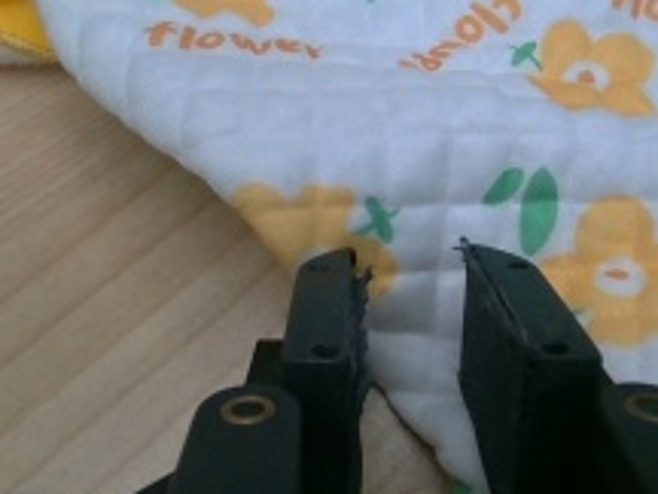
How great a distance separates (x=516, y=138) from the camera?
0.315 feet

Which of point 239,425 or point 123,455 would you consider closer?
point 239,425

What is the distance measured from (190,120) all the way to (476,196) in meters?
0.04

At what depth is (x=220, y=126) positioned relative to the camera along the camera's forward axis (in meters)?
0.10

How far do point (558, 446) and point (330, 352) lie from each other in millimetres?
28

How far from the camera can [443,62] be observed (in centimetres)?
11.3

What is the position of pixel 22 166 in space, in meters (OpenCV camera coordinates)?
(-0.062, -0.016, 0.136)

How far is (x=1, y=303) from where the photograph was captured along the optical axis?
4.87 inches

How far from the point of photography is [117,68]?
10.6cm

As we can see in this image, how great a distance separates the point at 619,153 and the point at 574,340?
0.04 metres

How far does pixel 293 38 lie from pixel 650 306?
2.82 inches

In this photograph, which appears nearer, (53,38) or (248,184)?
(248,184)

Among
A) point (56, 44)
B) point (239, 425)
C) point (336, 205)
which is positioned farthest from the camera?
point (56, 44)

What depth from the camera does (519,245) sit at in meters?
0.09

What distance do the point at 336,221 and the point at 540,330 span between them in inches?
1.33

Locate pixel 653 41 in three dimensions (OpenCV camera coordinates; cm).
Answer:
(5.8, -3.7, 11.7)

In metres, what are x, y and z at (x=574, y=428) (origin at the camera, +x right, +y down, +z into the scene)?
(0.027, 0.020, 0.072)

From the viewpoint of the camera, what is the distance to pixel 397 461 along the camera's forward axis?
0.10 metres

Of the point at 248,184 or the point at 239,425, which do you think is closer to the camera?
the point at 239,425

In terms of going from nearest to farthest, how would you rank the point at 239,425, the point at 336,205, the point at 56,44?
the point at 239,425
the point at 336,205
the point at 56,44

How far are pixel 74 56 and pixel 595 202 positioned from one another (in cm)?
8.7

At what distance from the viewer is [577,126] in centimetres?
9.8

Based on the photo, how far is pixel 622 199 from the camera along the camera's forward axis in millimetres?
95
